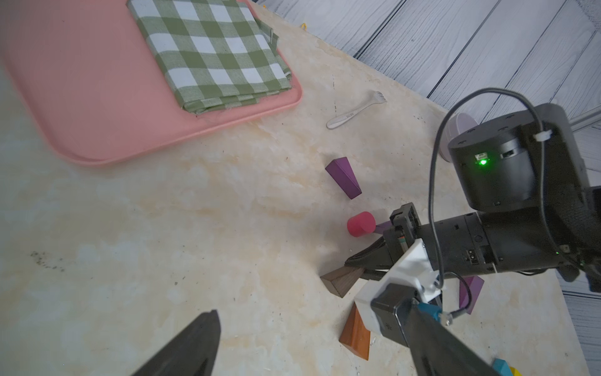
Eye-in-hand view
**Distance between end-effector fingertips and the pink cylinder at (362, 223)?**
The separation between the fingertips and the pink cylinder at (362, 223) measures 21.4 cm.

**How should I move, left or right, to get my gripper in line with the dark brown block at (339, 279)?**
To line up with the dark brown block at (339, 279), the gripper must shift right.

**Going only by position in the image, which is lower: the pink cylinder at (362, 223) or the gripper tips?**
In the image, the gripper tips appear lower than the pink cylinder at (362, 223).

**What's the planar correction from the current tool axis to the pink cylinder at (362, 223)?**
To center the pink cylinder at (362, 223) on the tool axis, the gripper moves 7.6 cm to the right and 7.4 cm down.

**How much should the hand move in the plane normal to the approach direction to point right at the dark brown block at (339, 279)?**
Aligning the claw with the dark brown block at (339, 279) in gripper coordinates takes 3.8 cm to the right and 11.0 cm down.

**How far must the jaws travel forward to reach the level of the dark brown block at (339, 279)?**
The fingertips would draw even with the dark brown block at (339, 279) after a forward move of 12.5 cm.

